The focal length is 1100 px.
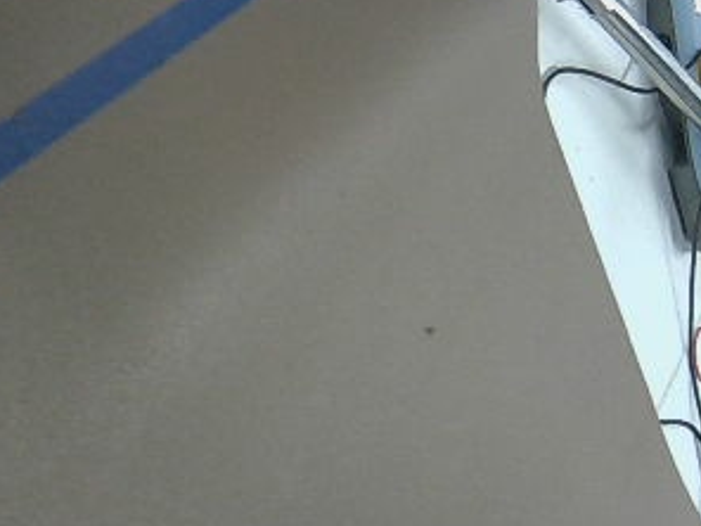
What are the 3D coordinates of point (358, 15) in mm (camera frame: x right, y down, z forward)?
(2, -75, 338)

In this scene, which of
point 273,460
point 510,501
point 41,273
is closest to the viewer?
point 41,273

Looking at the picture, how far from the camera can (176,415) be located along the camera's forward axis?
26.6 cm

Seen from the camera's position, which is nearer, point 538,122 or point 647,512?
point 538,122

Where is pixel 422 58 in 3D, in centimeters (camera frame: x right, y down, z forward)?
(2.4, -6.7, 36.5)

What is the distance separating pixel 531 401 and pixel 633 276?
370 millimetres

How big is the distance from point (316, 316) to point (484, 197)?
4.14 inches

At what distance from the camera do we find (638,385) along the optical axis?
48.5cm

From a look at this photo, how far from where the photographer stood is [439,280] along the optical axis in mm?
364

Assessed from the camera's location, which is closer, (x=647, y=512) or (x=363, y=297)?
(x=363, y=297)

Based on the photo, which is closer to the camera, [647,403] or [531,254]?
[531,254]

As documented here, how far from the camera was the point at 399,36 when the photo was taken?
0.355 meters

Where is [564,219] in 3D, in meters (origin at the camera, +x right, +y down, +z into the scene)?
(0.085, -0.017, 0.439)

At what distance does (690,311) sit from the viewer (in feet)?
2.716

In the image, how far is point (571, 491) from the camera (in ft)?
1.409

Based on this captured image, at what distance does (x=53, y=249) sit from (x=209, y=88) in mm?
67

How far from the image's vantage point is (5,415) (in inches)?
8.97

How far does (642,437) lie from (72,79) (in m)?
0.326

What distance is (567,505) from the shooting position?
42.5 cm

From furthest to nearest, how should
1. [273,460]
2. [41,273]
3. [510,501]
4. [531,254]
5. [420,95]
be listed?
1. [531,254]
2. [510,501]
3. [420,95]
4. [273,460]
5. [41,273]

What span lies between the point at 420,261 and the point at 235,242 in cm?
8.6

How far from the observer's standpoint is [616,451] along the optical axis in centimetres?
46.3

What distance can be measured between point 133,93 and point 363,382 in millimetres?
113
